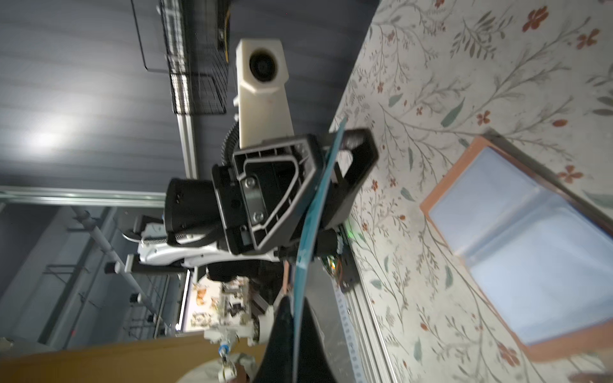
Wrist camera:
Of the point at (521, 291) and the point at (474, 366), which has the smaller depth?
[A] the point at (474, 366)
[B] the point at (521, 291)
B
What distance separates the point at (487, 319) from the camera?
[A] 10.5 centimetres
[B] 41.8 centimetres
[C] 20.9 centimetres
C
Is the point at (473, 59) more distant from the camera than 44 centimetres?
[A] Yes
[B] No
B
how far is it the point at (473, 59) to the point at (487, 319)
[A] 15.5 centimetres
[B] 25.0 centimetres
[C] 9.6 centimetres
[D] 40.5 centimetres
B
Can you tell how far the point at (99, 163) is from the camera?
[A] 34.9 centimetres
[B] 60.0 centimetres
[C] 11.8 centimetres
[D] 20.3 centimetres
B
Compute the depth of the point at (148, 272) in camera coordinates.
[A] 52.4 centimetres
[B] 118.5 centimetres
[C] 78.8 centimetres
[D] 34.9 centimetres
D
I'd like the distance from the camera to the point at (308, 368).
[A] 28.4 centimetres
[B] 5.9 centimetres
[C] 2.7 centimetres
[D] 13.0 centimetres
B
